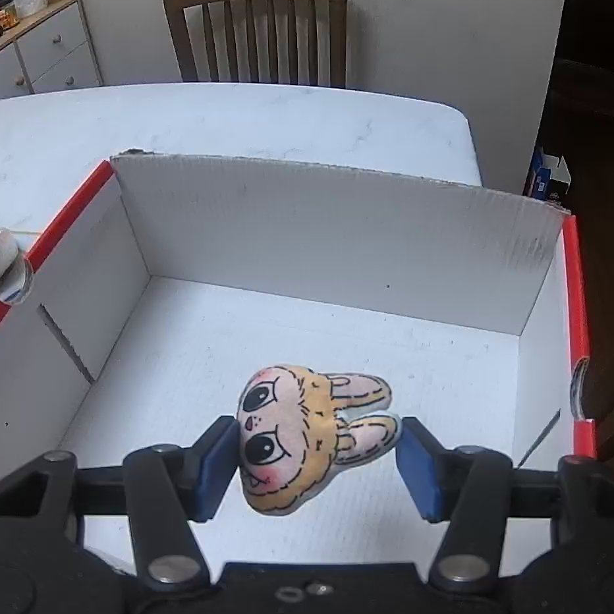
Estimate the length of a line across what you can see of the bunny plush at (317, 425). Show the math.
Real size ~ 3.6 cm
Edge pixels: (314, 370), (322, 491)
Apparent size = sqrt((322 - 314)**2 + (491 - 370)**2) = 121 px
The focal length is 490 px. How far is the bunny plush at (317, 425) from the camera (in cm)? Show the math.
Distance from the camera = focal length * real size / apparent size = 490 * 3.6 / 121 = 14.6 cm
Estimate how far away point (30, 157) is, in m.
0.508
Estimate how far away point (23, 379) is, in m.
0.234
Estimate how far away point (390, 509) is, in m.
0.248
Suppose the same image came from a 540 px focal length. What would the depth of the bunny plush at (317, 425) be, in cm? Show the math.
Distance from the camera = focal length * real size / apparent size = 540 * 3.6 / 121 = 16.1 cm
